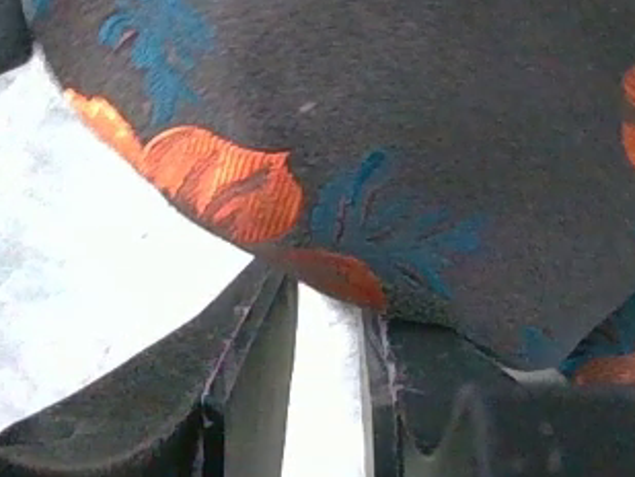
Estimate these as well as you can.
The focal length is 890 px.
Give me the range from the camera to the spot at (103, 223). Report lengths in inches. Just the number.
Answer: 6.8
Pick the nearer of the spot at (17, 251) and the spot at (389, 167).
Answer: spot at (389, 167)
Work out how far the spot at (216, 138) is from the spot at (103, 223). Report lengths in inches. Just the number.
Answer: 3.2
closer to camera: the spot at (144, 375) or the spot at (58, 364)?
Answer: spot at (144, 375)
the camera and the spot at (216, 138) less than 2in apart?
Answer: No.
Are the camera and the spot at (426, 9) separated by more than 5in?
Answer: No.
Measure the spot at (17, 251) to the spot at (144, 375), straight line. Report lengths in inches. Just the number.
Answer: 3.9
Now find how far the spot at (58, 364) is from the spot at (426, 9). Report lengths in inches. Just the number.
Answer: 4.9
